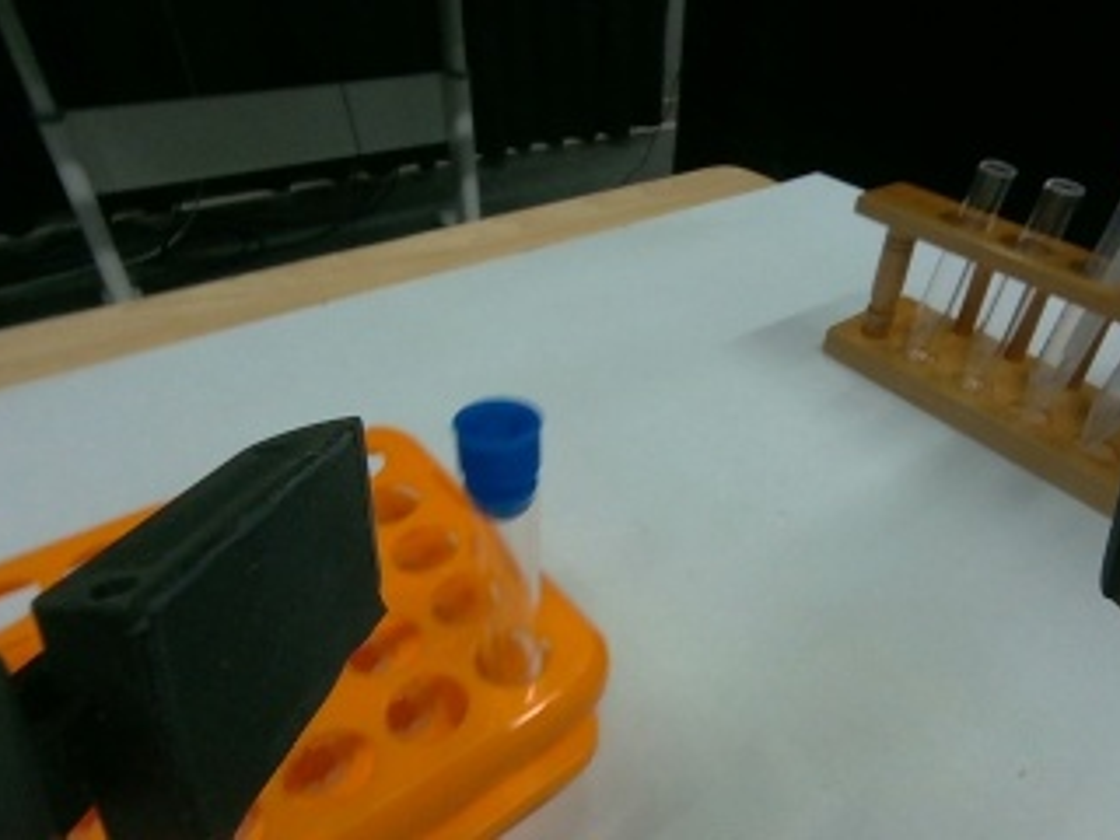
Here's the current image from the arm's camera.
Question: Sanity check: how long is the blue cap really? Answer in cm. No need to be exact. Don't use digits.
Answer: two centimetres

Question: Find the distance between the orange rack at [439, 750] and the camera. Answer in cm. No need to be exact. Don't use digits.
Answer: sixteen centimetres

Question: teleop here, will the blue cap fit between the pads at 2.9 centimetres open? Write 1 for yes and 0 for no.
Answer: 1

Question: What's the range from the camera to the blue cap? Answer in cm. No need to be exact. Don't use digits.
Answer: fourteen centimetres

